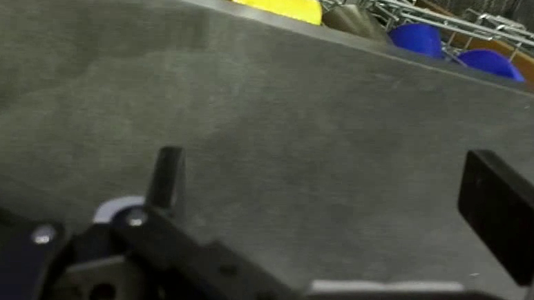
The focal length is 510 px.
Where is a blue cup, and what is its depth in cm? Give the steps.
Pixel: (414, 35)
Endpoints: (393, 29), (441, 44)
Size in pixels = sqrt((441 - 393)^2 + (44 - 29)^2) = 50 px
True size ≈ 6.0 cm
Depth = focal length * true size / size in pixels = 510 * 6.0 / 50 = 61.2 cm
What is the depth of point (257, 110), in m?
0.384
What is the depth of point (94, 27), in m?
0.339
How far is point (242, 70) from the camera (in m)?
0.368
